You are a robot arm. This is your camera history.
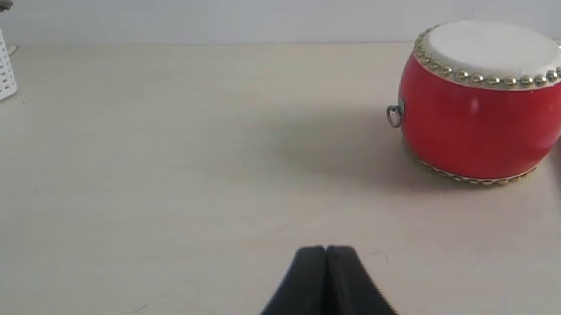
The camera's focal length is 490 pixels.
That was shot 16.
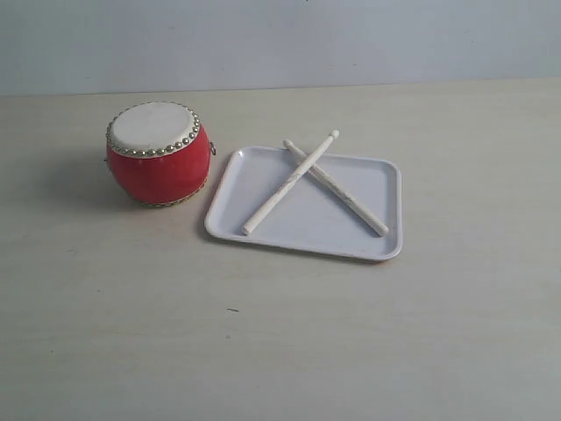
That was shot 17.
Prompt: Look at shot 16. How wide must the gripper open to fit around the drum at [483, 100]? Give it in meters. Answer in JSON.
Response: {"value_m": 0.133}

